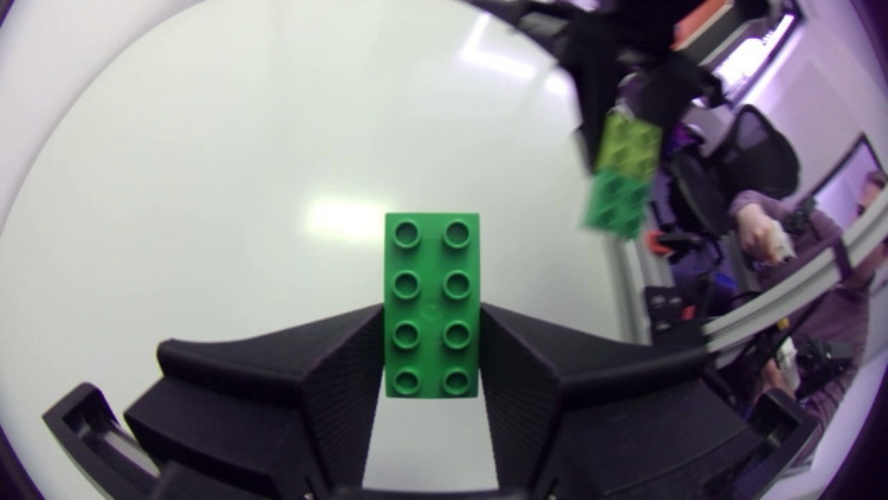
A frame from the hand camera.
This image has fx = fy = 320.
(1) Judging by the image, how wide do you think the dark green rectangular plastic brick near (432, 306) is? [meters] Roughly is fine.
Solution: 0.03 m
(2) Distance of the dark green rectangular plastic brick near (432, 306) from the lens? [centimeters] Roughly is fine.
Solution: 10 cm
